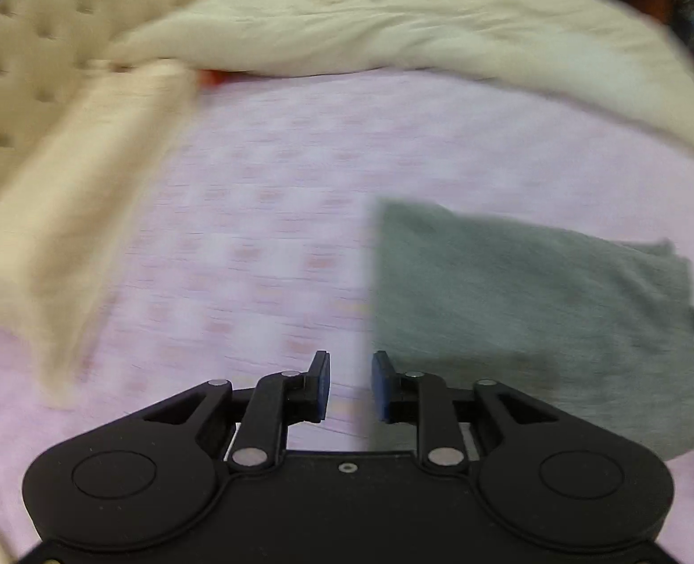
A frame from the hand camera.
### Find the depth of the surface at (153, 59). Give it in inches. A rough figure will do. Just the number.
19

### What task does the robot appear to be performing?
Folding or handling a cloth item.

### camera to the surface at (280, 193) longer than camera to the surface at (134, 67)?
No.

### I need to know if the cream duvet at pixel (390, 30) is closer than 9 inches to the camera.
No.

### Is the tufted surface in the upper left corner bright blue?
No, the tufted surface is cream or beige.

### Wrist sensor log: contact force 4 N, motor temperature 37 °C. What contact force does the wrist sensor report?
4 N.

### What's the range from the camera to the pink patterned bed sheet at pixel (256, 213) (inches)? A rough figure will do. Just the number.
13

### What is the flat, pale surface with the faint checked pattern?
A bed sheet.

